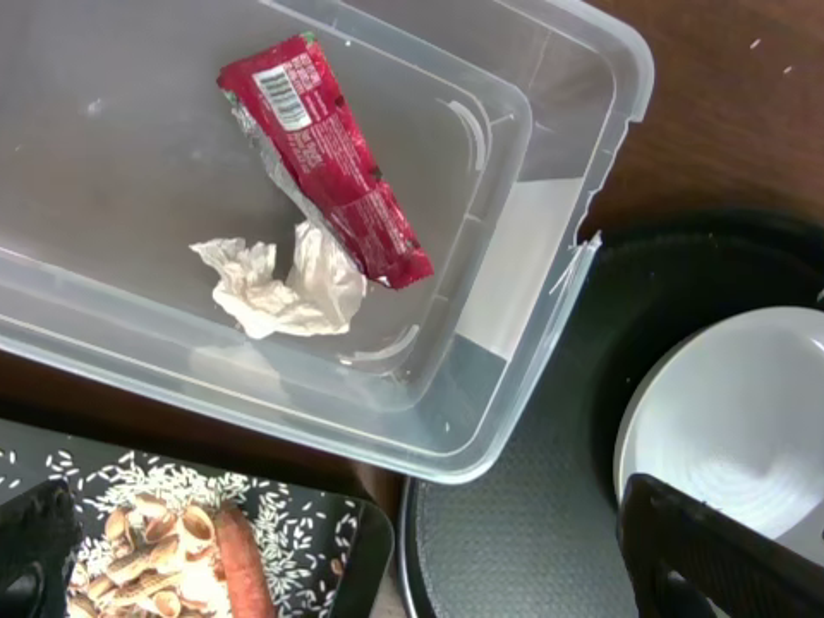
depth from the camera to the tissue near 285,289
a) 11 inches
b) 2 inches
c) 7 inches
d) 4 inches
a) 11 inches
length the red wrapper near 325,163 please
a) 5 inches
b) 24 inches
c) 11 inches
a) 5 inches
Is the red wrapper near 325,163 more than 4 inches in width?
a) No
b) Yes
a) No
